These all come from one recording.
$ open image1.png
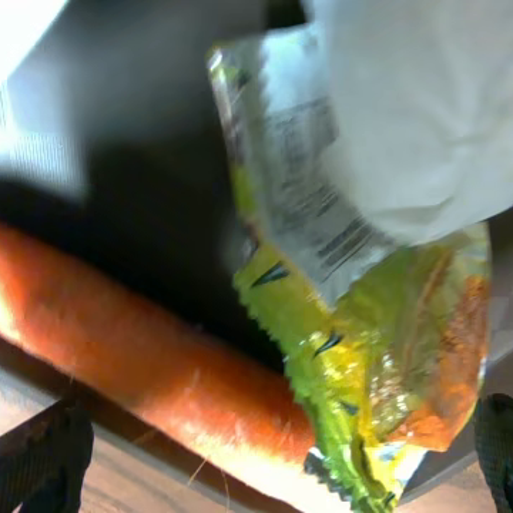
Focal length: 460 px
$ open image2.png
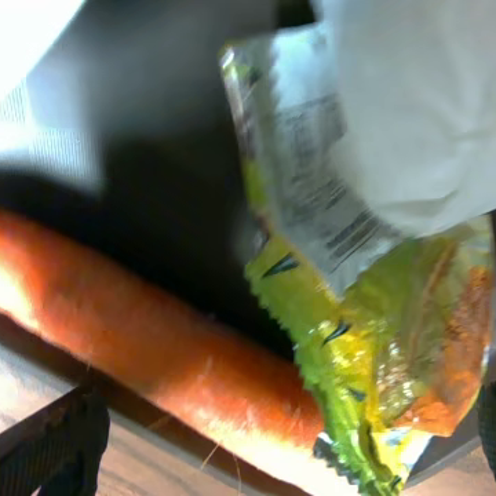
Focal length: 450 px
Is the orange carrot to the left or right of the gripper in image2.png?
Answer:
Left
